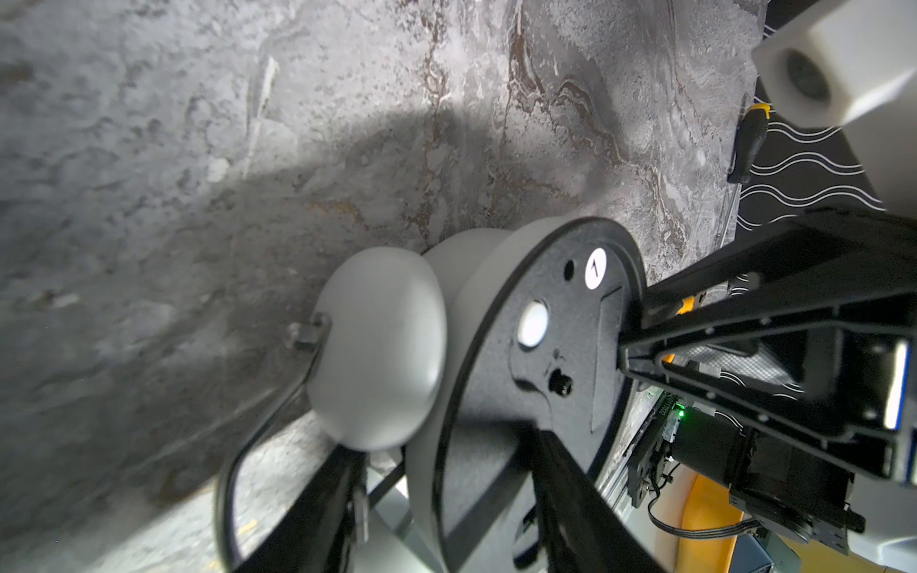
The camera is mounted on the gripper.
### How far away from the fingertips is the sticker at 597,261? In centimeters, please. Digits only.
7.1

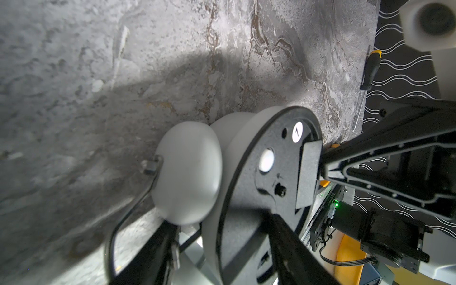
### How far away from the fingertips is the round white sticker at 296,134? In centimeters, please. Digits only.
6.7

